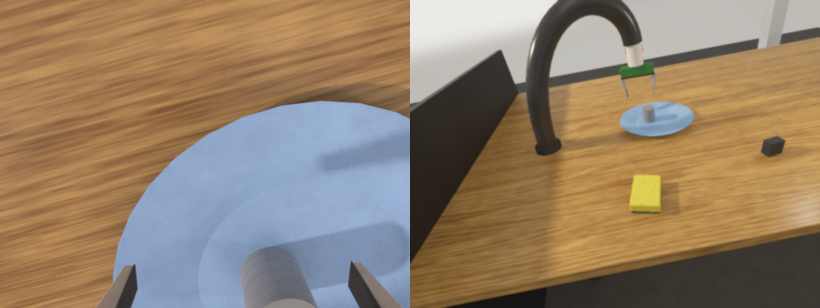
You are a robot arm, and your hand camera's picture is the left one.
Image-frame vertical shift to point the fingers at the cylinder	Down
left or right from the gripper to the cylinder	Right
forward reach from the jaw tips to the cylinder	3.3 centimeters
